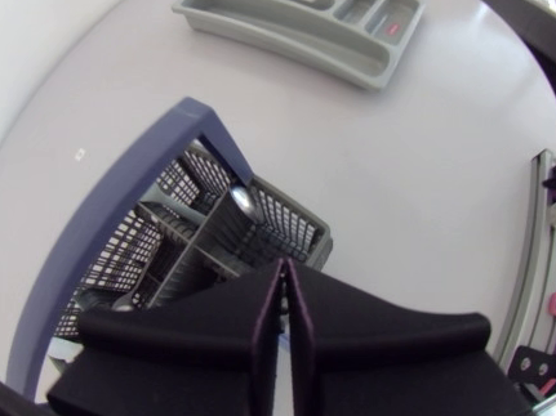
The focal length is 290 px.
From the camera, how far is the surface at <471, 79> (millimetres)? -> 365
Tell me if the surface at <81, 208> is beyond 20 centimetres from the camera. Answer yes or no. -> no
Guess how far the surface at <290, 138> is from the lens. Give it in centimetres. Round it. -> 34
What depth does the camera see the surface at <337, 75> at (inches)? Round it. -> 14
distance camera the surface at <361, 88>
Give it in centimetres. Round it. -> 36
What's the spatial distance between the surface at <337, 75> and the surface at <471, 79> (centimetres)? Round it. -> 24
